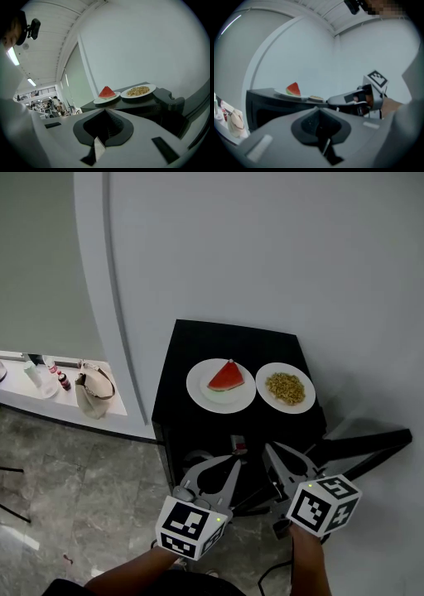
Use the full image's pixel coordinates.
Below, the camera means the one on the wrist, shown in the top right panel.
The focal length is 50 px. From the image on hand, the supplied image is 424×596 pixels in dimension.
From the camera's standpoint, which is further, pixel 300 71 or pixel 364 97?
pixel 300 71

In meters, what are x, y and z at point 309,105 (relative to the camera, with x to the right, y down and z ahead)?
(-0.035, 0.075, 0.156)

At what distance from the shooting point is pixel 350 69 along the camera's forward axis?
2.145ft

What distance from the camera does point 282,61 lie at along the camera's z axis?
1.280ft

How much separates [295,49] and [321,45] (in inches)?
19.19

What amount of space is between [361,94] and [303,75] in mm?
522

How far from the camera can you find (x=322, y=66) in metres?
0.71

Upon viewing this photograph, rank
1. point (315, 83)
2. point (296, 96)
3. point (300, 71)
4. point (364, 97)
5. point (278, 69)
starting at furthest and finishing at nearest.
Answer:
point (315, 83), point (300, 71), point (278, 69), point (296, 96), point (364, 97)

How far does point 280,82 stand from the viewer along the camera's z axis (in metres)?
0.38

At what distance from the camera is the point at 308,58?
56.6cm

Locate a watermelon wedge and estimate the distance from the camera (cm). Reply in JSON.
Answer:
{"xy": [292, 89], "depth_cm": 20.1}

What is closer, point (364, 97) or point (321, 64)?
point (364, 97)

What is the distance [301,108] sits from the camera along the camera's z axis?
13.8 cm

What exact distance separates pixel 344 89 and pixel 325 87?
260mm

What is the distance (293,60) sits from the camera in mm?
462

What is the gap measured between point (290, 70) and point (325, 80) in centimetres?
47.8

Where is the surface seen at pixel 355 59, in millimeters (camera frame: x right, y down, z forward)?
(565, -393, 630)

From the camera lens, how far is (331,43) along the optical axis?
0.94 metres
